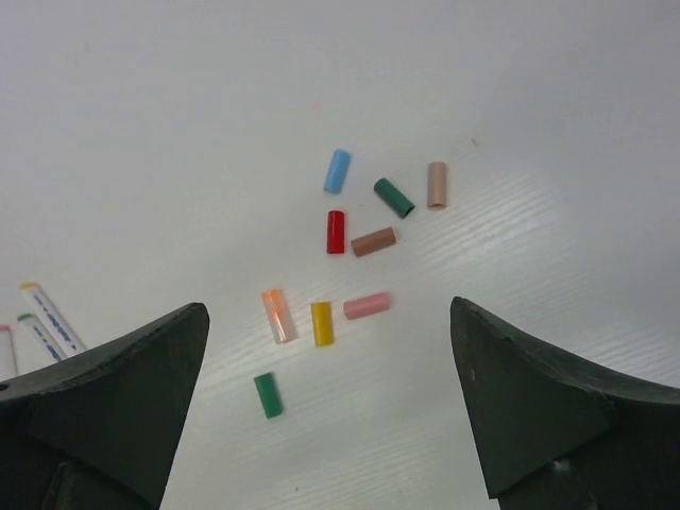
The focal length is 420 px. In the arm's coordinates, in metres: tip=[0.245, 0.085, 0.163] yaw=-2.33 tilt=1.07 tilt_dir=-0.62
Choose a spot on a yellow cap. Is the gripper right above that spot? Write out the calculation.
Yellow cap: pixel (322, 318)
Spot straight below the gripper: (386, 321)
Gap right in the image: about -0.045 m
Gap up in the image: about 0.003 m
Image right, in the arm's axes = (cos(yaw), sin(yaw)) = (cos(-2.33), sin(-2.33)) = (-0.688, -0.725)
Image up, in the arm's axes = (-sin(yaw), cos(yaw)) = (0.725, -0.688)
Move = gap right * image right + gap up * image up = -0.045 * (-0.688, -0.725) + 0.003 * (0.725, -0.688) = (0.033, 0.031) m
New position = tip + move = (0.245, 0.085) + (0.033, 0.031) = (0.278, 0.116) m
Distance to move = sqrt(0.033^2 + 0.031^2) = 0.045 m
Lined up (within 0.02 m)? 0.045 >= 0.02, so no
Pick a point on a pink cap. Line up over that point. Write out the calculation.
Pink cap: pixel (376, 303)
Spot straight below the gripper: (386, 321)
Gap right in the image: about -0.006 m
Gap up in the image: about 0.012 m
Image right, in the arm's axes = (cos(yaw), sin(yaw)) = (cos(-2.33), sin(-2.33)) = (-0.688, -0.725)
Image up, in the arm's axes = (-sin(yaw), cos(yaw)) = (0.725, -0.688)
Move = gap right * image right + gap up * image up = -0.006 * (-0.688, -0.725) + 0.012 * (0.725, -0.688) = (0.013, -0.004) m
New position = tip + move = (0.245, 0.085) + (0.013, -0.004) = (0.258, 0.081) m
Distance to move = sqrt(0.013^2 + (-0.004)^2) = 0.014 m
Lined up before the move (within 0.02 m)? 0.014 < 0.02, so yes
